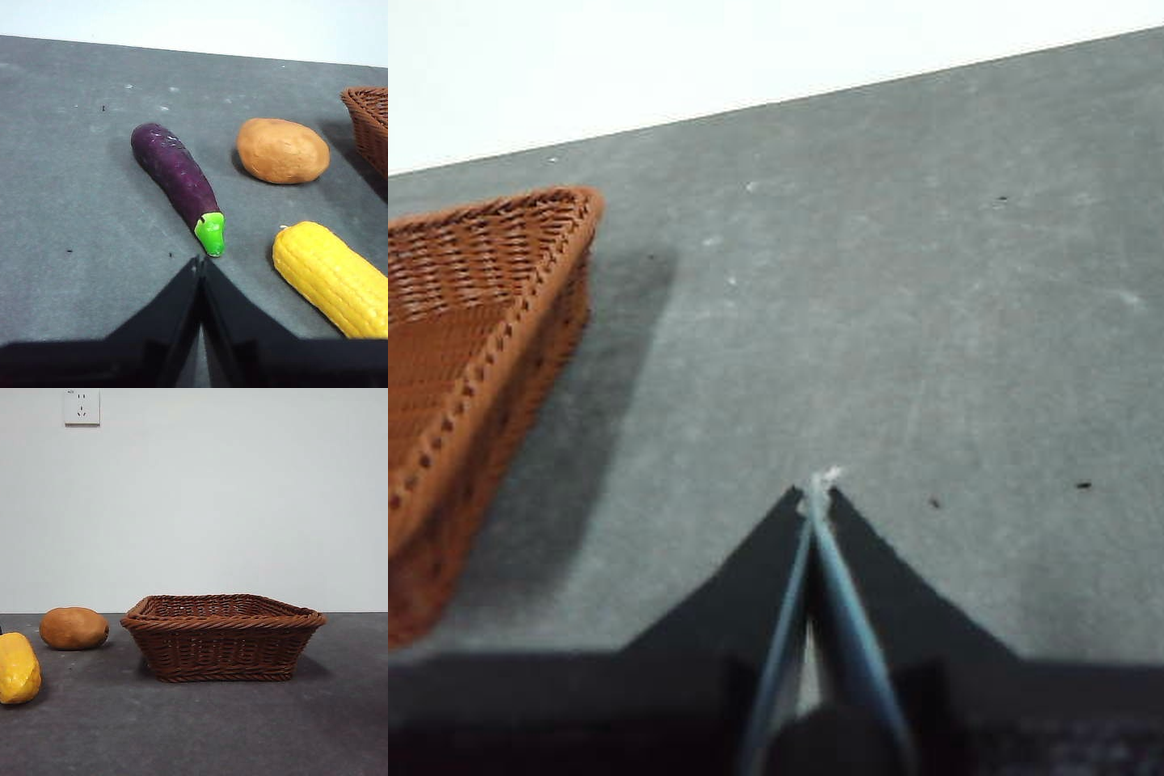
gripper lateral delta to the basket near (404,388) = left 22 cm
TCP to the basket near (404,388) along tool axis = 27 cm
